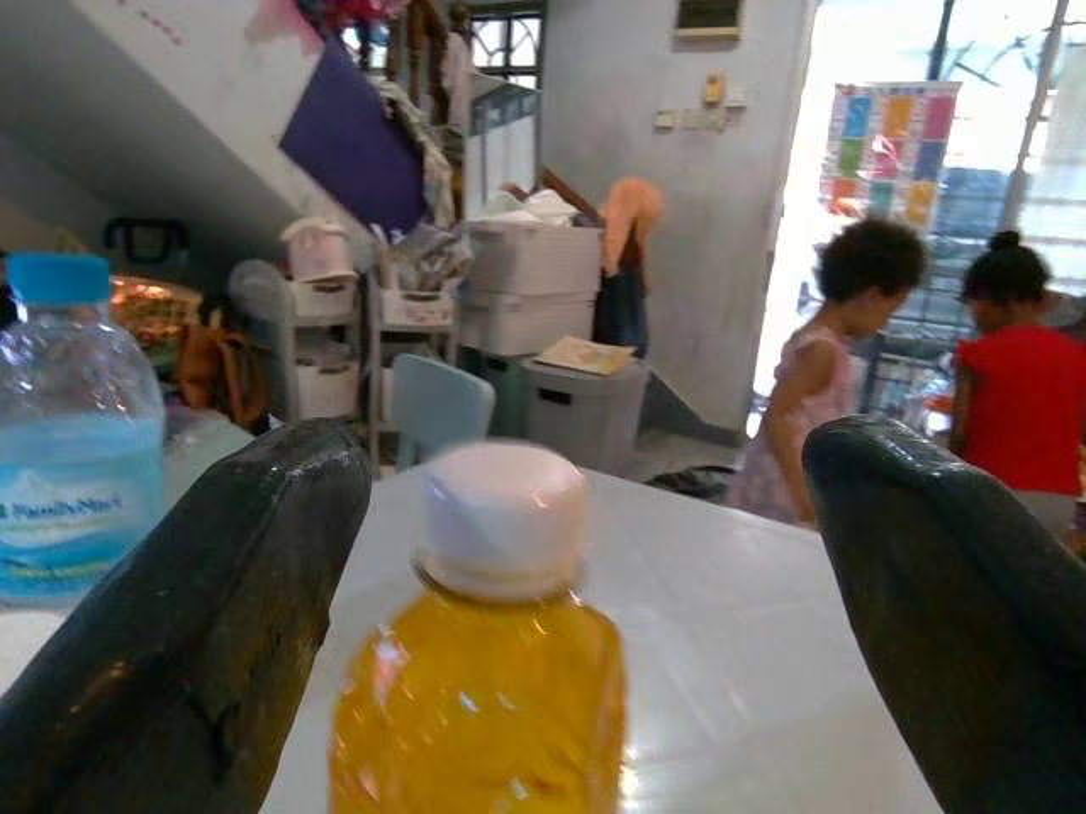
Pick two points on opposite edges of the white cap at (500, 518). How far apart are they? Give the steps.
Physical span ≈ 2.6 cm
Opposite edges: (500, 441), (500, 601)
Span in pixels = 601 - 441 = 160 px
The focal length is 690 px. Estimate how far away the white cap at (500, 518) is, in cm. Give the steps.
Depth = focal length × physical span / span in pixels = 690 × 2.6 / 160 = 11.2 cm
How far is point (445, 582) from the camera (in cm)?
11.5
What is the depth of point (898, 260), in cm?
116.4
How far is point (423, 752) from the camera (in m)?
0.113
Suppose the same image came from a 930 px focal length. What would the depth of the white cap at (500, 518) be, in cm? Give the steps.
Depth = focal length × physical span / span in pixels = 930 × 2.6 / 160 = 15.1 cm
